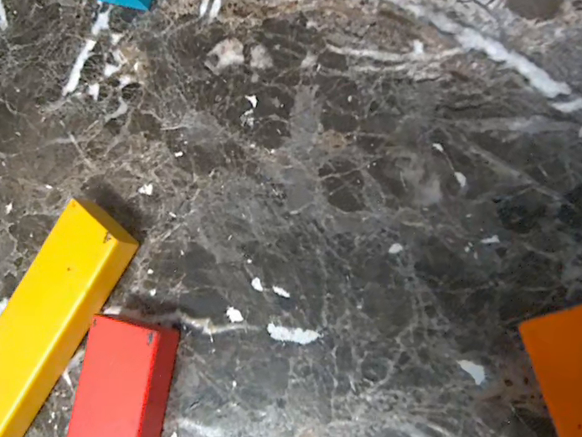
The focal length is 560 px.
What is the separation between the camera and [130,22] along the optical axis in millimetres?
237

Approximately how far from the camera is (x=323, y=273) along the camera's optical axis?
194 mm

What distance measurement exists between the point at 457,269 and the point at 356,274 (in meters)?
0.03

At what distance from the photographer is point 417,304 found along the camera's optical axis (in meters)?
0.18

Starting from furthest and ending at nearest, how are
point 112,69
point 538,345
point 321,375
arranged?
1. point 112,69
2. point 321,375
3. point 538,345

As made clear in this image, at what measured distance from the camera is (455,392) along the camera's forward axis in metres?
0.17

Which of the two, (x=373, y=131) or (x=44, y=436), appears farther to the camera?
(x=44, y=436)

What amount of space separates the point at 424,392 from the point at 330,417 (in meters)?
0.03

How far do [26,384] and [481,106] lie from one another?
0.612 feet

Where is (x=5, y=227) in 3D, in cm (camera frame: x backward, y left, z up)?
(-24.5, 12.6, -0.3)

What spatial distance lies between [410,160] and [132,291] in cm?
11.4

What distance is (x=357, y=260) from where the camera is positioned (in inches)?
7.50

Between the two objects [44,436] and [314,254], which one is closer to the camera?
[314,254]

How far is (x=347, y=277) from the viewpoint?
191mm

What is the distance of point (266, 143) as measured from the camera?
0.21 meters

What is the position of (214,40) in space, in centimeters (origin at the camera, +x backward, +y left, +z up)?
(-22.1, 3.1, 6.7)

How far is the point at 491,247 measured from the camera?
177 mm

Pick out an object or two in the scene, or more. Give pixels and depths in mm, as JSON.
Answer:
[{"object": "red block", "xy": [117, 423], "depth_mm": 196}, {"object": "long yellow bar", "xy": [43, 327], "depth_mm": 212}]
